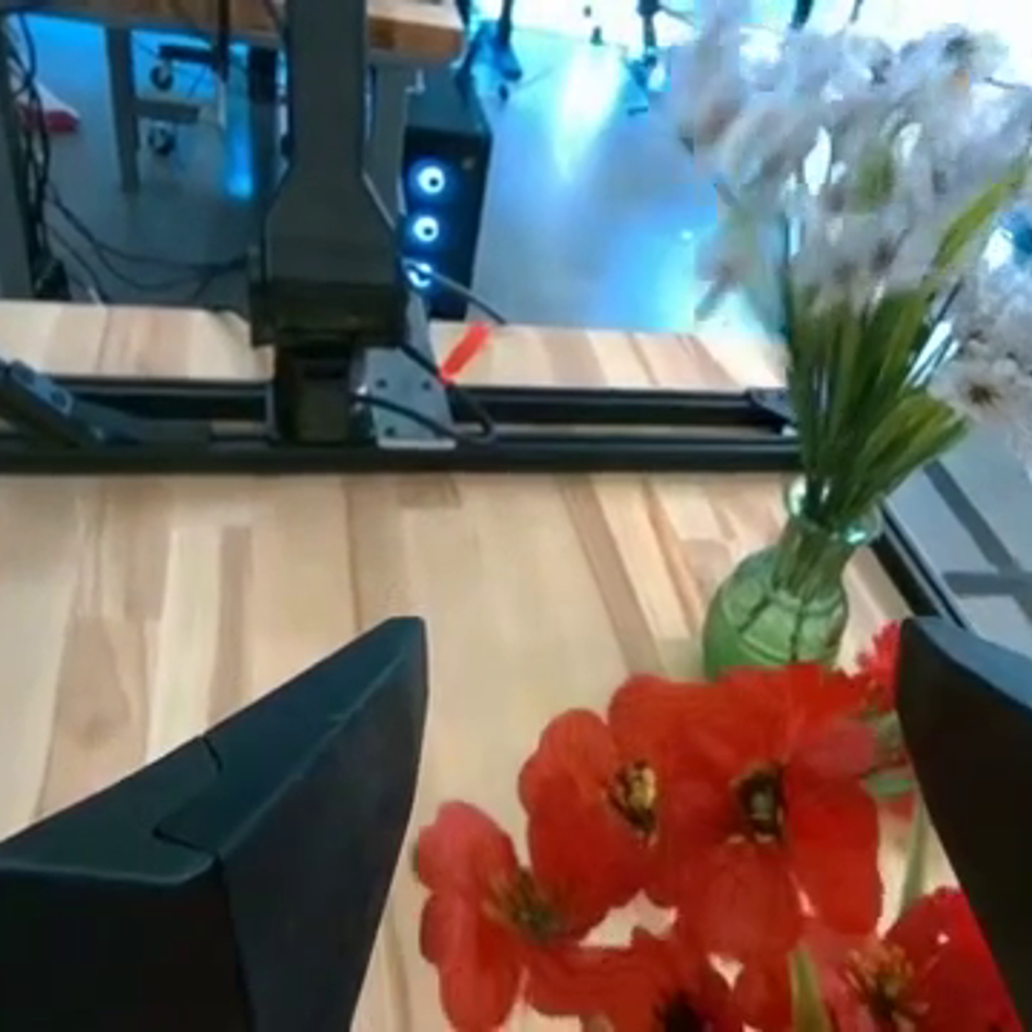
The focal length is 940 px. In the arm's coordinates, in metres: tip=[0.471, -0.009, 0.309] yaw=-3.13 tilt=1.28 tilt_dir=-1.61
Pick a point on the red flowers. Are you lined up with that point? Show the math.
Red flowers: at (723, 841)
Going straight down, the gripper lands at: (654, 757)
Offset right in the picture ≈ 0.009 m
Offset up in the picture ≈ -0.011 m
Picture right, in the arm's axes = (cos(yaw), sin(yaw)) = (cos(-3.13), sin(-3.13)) = (-1.000, -0.012)
Picture up, in the arm's axes = (-sin(yaw), cos(yaw)) = (0.012, -1.000)
Move = offset right × picture right + offset up × picture up = 0.009 × (-1.000, -0.012) + (-0.011) × (0.012, -1.000) = (-0.009, 0.011) m
Goal = tip + move = (0.471, -0.009) + (-0.009, 0.011) = (0.462, 0.002) m
Length of the move = √((-0.009)² + 0.011²) = 0.014 m
Lined up (within 0.02 m)? 0.014 < 0.02, so yes
